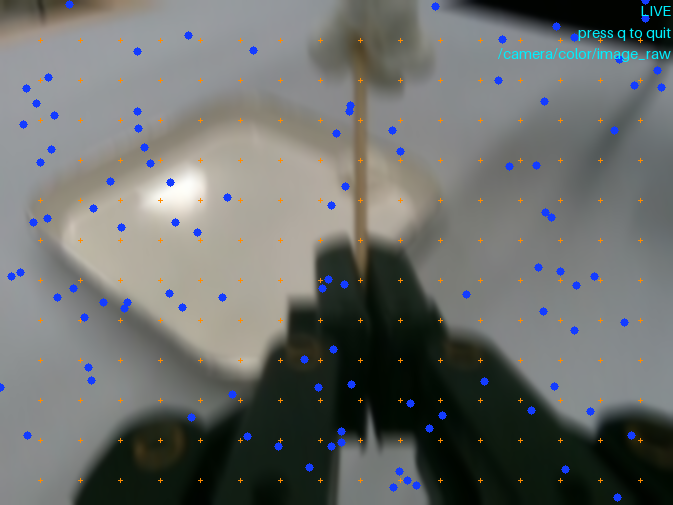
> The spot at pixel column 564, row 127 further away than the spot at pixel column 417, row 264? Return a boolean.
true
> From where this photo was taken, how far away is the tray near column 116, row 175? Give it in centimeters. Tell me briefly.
The camera is 22.6 cm from the tray near column 116, row 175.
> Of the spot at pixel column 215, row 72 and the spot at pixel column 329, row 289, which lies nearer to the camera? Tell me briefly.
The spot at pixel column 329, row 289 is in front.
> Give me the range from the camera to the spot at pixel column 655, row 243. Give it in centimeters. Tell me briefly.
The spot at pixel column 655, row 243 sits about 23.4 cm away.
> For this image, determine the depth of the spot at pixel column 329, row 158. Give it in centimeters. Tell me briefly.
Estimated at 25.9 cm.
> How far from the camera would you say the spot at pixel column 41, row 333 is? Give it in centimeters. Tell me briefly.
Its depth is about 16.6 cm.
